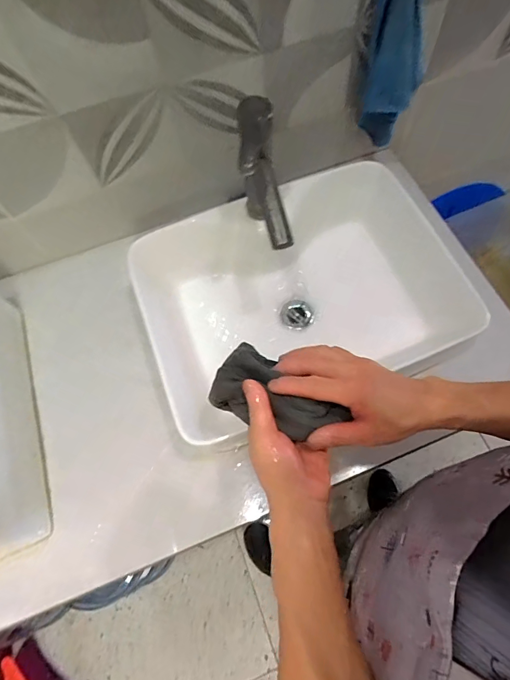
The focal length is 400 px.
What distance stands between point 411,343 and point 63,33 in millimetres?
645

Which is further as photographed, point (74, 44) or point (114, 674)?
point (114, 674)

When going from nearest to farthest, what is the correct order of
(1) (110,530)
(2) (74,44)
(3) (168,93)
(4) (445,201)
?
1. (2) (74,44)
2. (3) (168,93)
3. (1) (110,530)
4. (4) (445,201)

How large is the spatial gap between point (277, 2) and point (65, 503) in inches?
32.60

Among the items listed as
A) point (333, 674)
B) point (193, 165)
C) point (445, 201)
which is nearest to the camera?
point (333, 674)

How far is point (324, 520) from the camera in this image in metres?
0.38

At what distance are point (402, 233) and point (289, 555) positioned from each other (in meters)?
0.52

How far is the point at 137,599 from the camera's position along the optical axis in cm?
129.2

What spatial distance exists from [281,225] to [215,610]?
1.24 metres

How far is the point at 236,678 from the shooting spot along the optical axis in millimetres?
1185

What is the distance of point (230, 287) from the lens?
0.71 metres

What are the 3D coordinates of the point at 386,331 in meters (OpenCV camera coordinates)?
(0.227, -0.016, 0.682)

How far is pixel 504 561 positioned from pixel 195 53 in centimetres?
66.3

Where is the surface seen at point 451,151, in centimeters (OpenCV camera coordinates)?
(53.7, -51.3, 105.7)

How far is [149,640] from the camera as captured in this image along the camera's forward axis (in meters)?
1.24

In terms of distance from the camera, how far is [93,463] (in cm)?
67.0

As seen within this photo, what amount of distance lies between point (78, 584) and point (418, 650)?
528 millimetres

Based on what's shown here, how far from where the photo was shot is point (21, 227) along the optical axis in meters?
0.73

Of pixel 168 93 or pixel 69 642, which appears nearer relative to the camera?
pixel 168 93

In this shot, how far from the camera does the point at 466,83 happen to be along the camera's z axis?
834 millimetres

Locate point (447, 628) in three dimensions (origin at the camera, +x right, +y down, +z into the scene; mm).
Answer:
(111, 165, 230)

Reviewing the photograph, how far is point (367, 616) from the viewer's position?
0.40 metres
